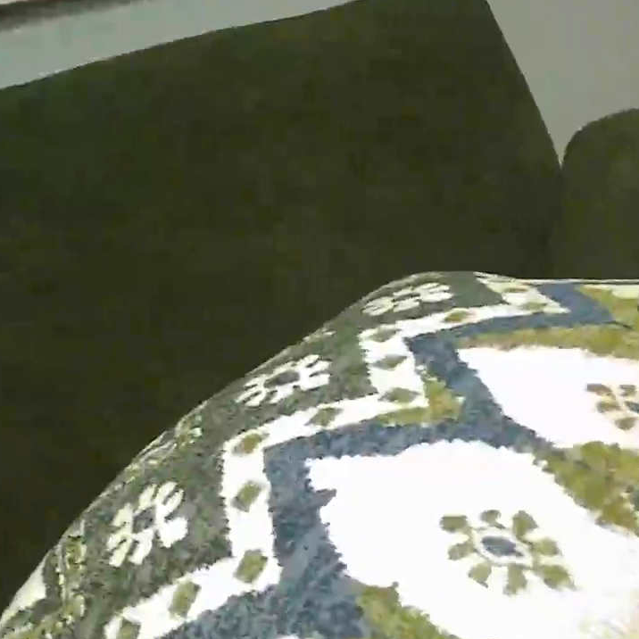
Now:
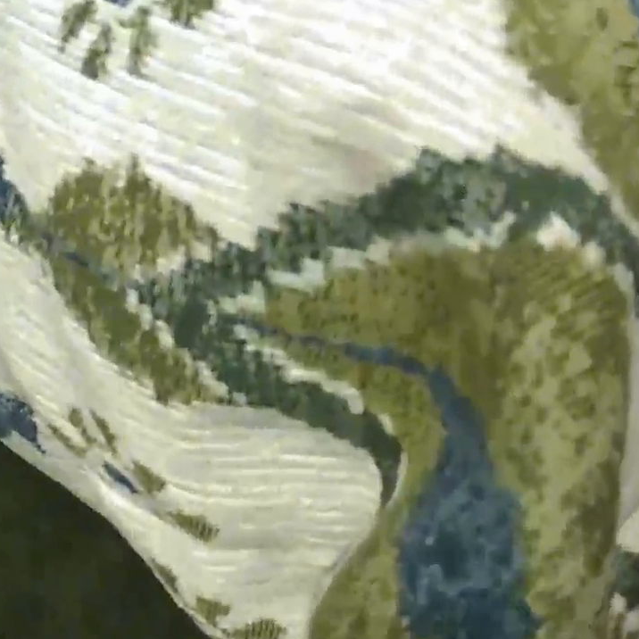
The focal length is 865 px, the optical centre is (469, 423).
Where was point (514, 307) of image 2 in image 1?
out of view
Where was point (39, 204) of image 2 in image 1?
out of view
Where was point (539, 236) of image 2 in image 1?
out of view
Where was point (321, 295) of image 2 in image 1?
out of view
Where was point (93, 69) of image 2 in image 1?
out of view
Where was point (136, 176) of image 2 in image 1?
out of view
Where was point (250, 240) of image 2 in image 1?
out of view
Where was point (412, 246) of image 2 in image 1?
out of view
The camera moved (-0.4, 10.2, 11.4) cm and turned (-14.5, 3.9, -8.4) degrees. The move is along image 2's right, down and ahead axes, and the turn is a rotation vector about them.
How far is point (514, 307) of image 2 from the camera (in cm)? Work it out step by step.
Match in image 1: out of view, so can't triangulate
Depth ~ 9.2 cm
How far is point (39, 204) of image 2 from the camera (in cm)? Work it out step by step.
Match in image 1: out of view, so can't triangulate
Depth ~ 13.7 cm
